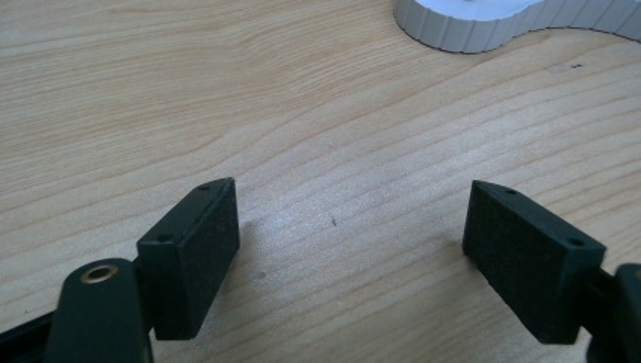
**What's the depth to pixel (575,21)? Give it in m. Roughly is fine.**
It's roughly 0.16 meters from the lens.

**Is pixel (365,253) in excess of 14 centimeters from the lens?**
no

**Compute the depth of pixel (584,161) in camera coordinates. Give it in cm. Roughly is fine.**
13 centimeters from the camera.

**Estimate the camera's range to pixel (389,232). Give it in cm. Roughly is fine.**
The depth is 11 centimeters.

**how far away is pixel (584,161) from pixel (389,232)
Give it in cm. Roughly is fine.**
Roughly 8 centimeters in a straight line.

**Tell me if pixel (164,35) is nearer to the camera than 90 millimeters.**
no

